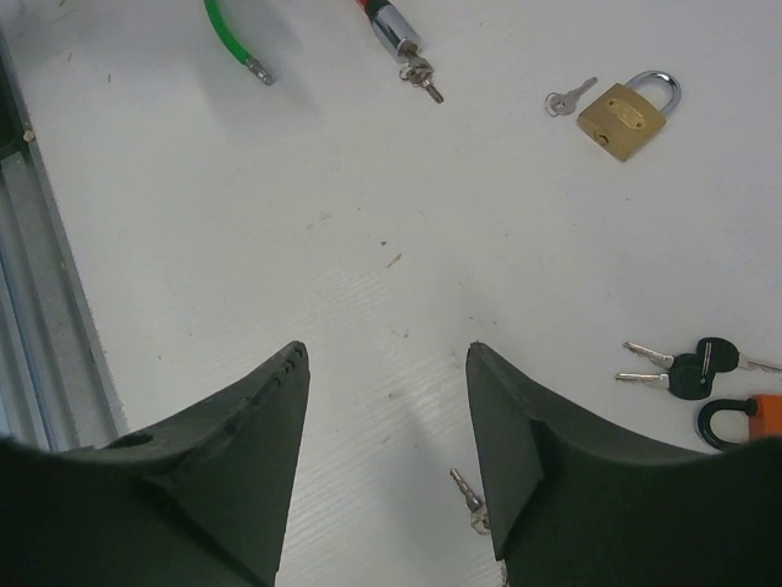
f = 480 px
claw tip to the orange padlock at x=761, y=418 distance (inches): 10.2
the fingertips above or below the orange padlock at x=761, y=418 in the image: above
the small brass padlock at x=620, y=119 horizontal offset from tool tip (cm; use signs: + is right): 16.5
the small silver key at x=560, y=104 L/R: right
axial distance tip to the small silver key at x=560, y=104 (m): 0.269
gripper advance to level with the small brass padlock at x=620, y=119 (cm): 23.5
